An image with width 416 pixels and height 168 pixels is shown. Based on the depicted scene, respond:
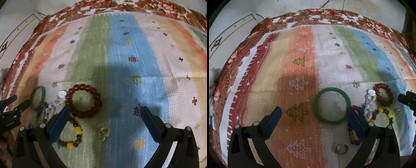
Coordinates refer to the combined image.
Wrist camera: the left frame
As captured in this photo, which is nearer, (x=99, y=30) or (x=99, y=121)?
(x=99, y=121)

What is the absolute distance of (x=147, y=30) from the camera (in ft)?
0.765

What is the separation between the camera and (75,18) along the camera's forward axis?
1.340 ft

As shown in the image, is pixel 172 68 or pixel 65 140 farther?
pixel 172 68

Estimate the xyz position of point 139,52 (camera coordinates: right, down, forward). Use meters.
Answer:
(0.090, -0.078, 0.191)

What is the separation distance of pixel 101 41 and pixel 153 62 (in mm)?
161

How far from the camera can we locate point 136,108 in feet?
0.451

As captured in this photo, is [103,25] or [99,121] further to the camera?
[103,25]

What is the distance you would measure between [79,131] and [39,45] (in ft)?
1.581

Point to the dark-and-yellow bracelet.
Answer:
(73,134)

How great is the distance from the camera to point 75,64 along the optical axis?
21.5cm

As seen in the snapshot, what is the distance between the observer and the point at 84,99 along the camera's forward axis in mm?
164

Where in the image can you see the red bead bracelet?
(84, 100)

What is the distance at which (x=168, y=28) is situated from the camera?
0.229 metres

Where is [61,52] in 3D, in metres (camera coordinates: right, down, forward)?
(-0.146, -0.108, 0.257)

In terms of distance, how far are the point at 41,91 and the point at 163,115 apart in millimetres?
296

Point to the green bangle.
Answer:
(38, 98)

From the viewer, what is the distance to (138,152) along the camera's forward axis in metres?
0.100

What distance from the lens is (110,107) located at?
0.148m

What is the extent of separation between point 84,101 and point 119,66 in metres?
0.104
